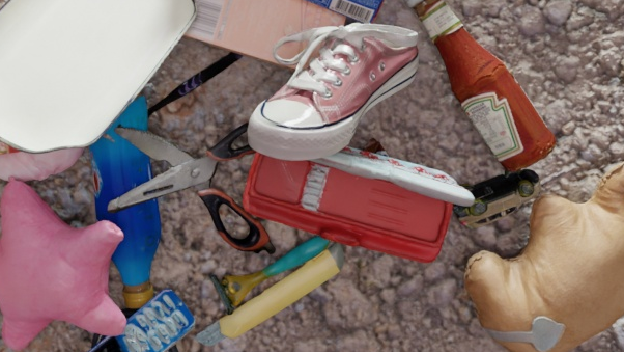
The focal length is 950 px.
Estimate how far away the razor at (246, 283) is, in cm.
96.2
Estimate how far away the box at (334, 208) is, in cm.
89.7
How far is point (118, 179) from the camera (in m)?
0.913
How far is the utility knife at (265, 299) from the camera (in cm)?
96.9
